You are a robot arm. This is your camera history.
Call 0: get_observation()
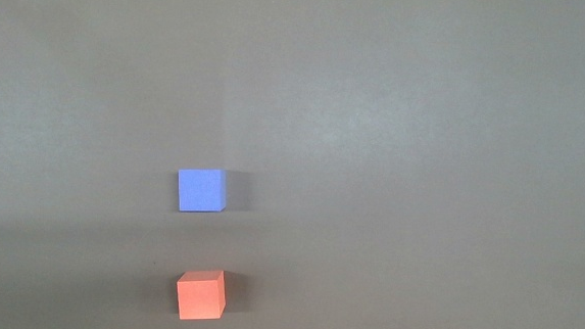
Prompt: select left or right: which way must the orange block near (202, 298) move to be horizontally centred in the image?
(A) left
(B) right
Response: B

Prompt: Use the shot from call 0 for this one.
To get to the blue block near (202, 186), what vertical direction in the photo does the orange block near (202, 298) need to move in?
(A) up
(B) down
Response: A

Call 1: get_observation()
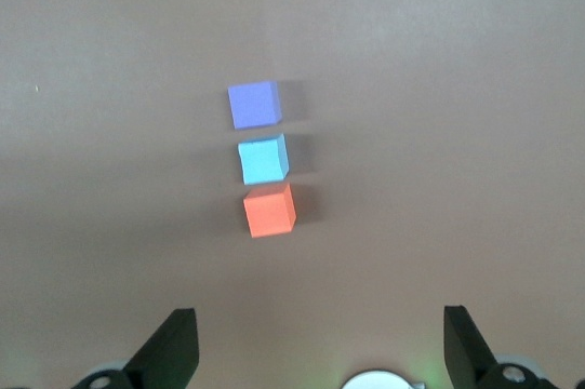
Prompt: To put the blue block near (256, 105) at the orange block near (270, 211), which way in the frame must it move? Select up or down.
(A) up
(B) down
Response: B

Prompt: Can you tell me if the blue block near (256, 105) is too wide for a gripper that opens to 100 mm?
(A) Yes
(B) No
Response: B

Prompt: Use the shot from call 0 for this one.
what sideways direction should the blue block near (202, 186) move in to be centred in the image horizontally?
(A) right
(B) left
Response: A

